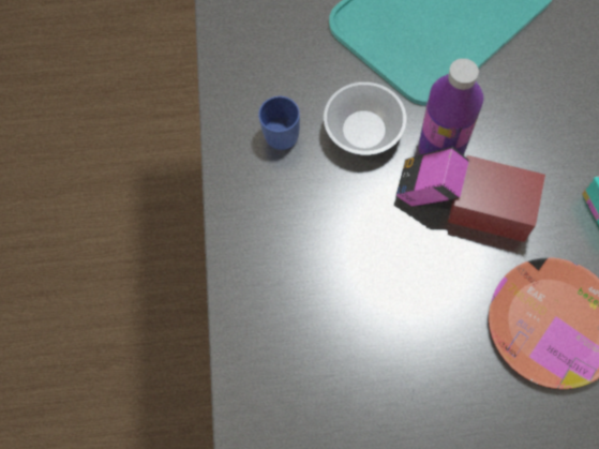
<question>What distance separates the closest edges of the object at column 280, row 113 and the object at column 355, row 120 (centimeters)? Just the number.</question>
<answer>3</answer>
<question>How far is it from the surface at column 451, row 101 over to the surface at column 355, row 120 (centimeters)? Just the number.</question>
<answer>18</answer>
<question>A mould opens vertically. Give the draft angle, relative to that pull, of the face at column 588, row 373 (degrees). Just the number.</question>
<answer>67</answer>
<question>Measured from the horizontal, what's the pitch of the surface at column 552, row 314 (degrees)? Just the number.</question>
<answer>0</answer>
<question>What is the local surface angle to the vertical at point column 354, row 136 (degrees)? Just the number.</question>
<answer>89</answer>
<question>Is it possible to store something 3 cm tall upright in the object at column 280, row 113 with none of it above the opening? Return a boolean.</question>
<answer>true</answer>
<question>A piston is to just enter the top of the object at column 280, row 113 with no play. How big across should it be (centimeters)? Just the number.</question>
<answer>5</answer>
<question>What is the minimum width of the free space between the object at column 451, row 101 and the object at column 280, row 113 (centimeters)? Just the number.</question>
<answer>15</answer>
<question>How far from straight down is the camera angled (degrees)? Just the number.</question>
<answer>22</answer>
